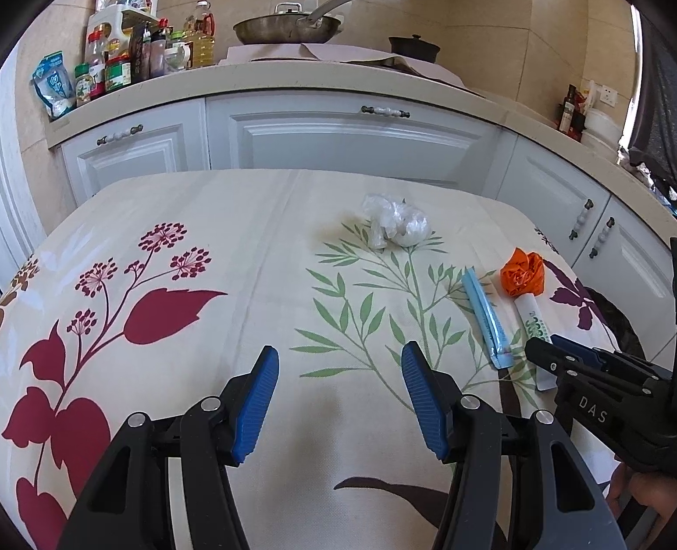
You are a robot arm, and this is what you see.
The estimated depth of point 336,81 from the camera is 17.7 inches.
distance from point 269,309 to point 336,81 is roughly 19.9 inches
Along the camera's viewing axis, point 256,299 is 7.3 inches out.
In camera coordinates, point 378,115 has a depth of 21.4 inches.
